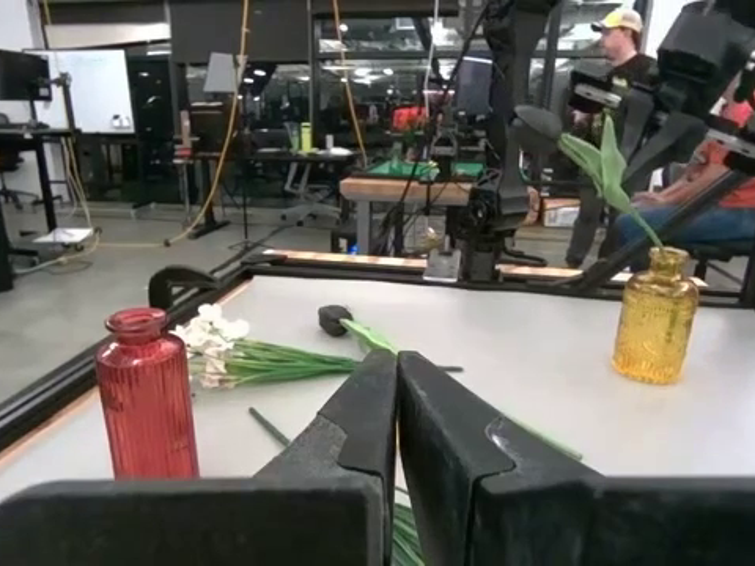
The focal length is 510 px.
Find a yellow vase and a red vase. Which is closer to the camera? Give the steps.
Yellow vase: pixel (661, 291), depth ≈ 47.7 cm
Red vase: pixel (143, 356), depth ≈ 28.9 cm
Compare the depths: 28.9 < 47.7
Answer: red vase
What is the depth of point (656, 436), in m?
0.414
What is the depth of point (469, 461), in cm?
6.2
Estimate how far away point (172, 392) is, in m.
0.302
